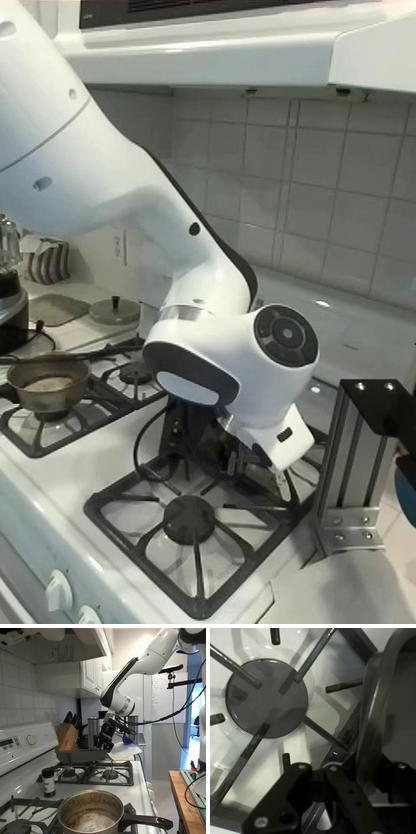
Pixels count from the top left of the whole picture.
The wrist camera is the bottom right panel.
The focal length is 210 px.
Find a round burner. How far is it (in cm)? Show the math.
Position in the image: (267, 699)
Edges: (226, 685), (306, 709)
Span in pixels = sqrt((306 - 226)^2 + (709 - 685)^2) = 84 px
Real span ≈ 8.3 cm
Distance = focal length * real span / span in pixels = 210 * 8.3 / 84 = 20.8 cm
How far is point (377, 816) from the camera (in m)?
0.08
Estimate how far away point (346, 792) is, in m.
0.10
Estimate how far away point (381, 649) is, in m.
0.29
